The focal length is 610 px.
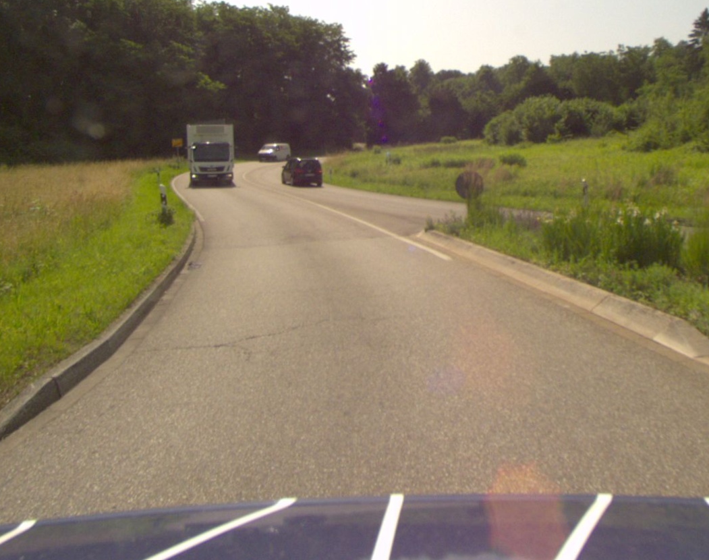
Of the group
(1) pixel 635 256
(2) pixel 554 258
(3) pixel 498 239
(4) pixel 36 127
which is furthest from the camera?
(4) pixel 36 127

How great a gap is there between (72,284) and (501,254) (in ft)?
20.3

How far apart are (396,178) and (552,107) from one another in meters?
24.5

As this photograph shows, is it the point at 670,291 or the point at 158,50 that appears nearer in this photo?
the point at 670,291

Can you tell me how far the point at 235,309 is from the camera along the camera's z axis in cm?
780

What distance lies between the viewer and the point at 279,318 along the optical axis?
282 inches

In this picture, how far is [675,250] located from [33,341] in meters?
7.14

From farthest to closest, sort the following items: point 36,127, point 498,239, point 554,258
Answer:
point 36,127, point 498,239, point 554,258

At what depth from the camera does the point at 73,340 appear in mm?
5960

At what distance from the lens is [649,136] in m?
32.5

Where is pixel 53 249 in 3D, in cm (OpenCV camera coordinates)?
(-494, -57, 1061)

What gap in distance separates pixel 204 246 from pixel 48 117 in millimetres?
65531

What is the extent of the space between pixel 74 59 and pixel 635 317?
6957 cm

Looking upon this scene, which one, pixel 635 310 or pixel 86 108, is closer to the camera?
pixel 635 310

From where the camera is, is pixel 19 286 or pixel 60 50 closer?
pixel 19 286

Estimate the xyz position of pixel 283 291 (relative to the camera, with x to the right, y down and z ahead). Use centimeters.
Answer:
(-93, 11, 866)

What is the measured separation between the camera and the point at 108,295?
306 inches

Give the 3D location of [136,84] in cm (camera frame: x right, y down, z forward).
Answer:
(-2345, -2141, 6616)

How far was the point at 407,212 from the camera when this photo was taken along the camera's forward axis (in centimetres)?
1966

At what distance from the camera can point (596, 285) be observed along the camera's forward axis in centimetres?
680

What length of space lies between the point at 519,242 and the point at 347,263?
9.57 feet

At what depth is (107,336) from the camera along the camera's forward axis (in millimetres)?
6244

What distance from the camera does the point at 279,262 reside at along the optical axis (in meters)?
11.0
